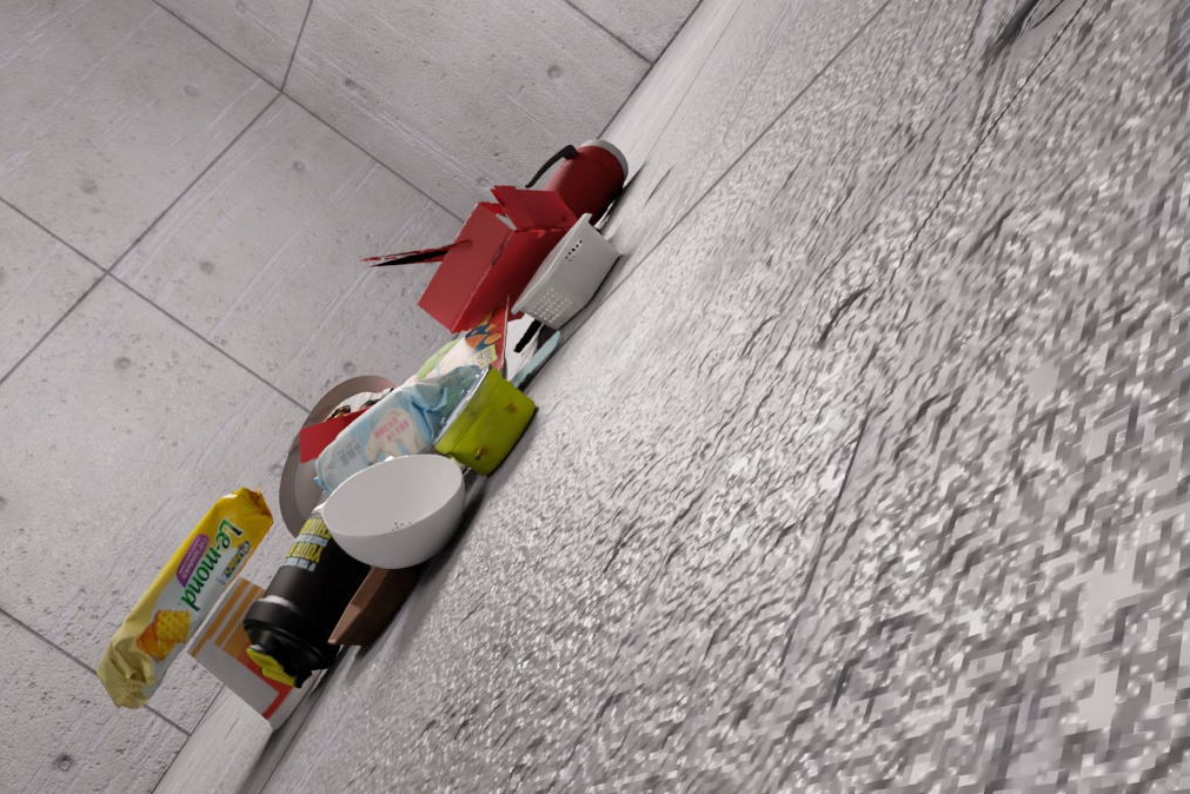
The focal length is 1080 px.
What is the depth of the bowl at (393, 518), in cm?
85.1
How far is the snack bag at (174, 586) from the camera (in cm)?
113.8
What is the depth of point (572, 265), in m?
1.02
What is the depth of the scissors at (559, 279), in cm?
129.8
